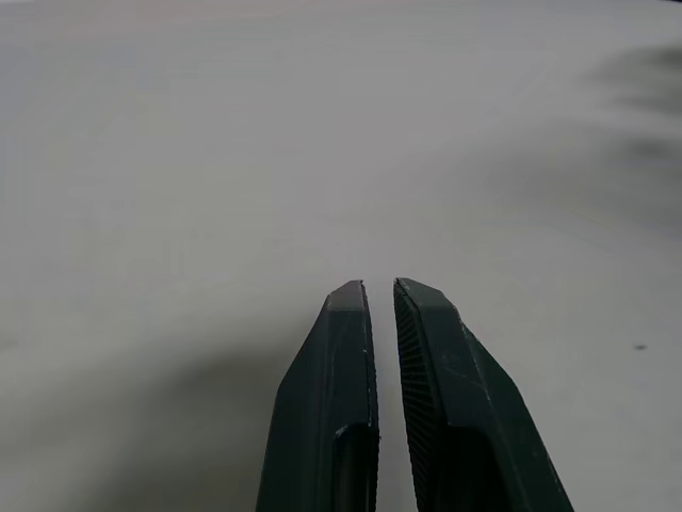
1. Estimate how far the point at [360, 288] lies from the point at [473, 350] in the physical scene. Use centimetres. No need to be exact.
Roughly 3 cm
2. What's the spatial distance between the point at [461, 393] and the point at [293, 369] in centimetres? No need to be exact.
Roughly 3 cm
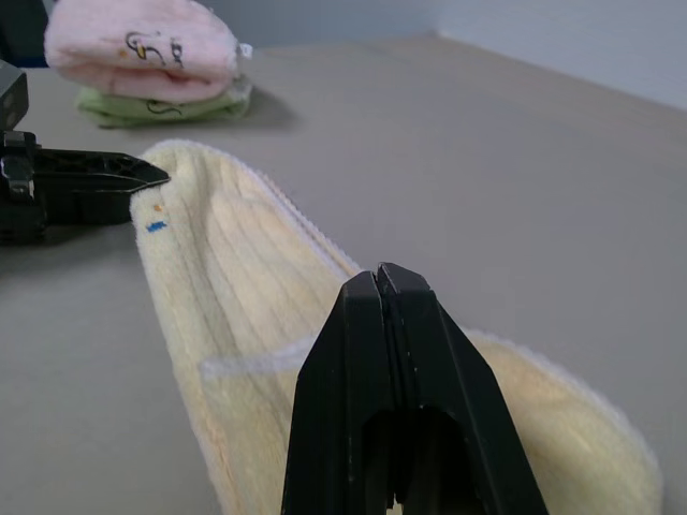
3. Estimate how far the point at [99, 43] lies from the point at [29, 248] in the physical scene. Use centimetres. No need to be exact.
Roughly 21 cm
4. What's the spatial distance between the point at [423, 386] and the point at [302, 276] in centimetres? No need to be exact.
Roughly 17 cm
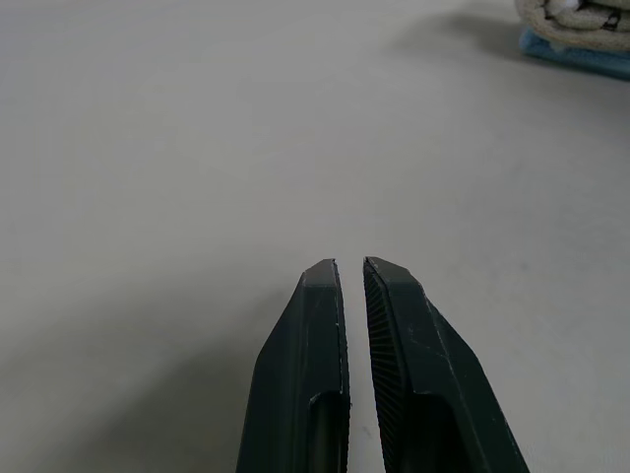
5. Estimate how far the point at [603, 71] lies from the point at [93, 373] in the physical scene. Use centimetres. No need to be exact.
Roughly 36 cm
6. What's the spatial distance between the point at [336, 350] and the point at [571, 15] in centimetres? No need to be exact.
Roughly 31 cm
